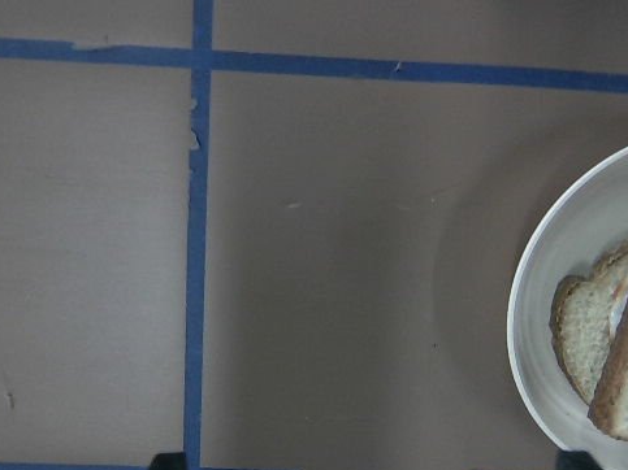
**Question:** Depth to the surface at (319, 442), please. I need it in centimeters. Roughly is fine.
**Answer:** 35 cm

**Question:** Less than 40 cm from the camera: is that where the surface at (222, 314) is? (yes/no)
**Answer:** Yes

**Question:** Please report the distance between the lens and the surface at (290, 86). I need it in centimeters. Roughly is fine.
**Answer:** 31 cm

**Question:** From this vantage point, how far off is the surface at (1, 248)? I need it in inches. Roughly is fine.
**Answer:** 13 in

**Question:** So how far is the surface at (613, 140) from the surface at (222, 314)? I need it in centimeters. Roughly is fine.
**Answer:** 23 cm

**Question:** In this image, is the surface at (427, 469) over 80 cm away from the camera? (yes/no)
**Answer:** No

